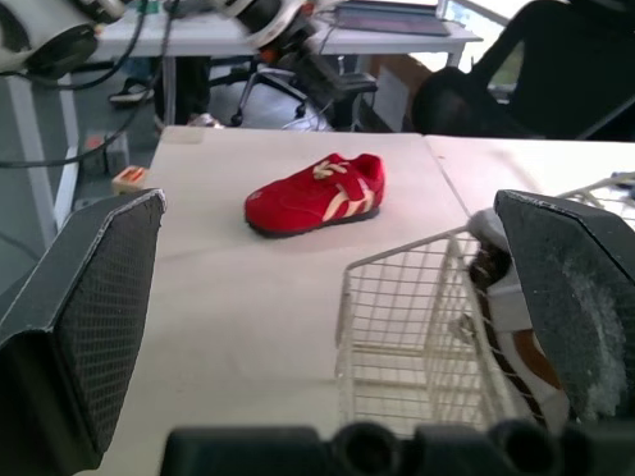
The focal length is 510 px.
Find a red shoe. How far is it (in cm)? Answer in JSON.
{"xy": [339, 191], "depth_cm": 53.8}
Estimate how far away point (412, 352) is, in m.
0.403
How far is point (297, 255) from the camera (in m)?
0.514
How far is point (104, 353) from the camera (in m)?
0.070
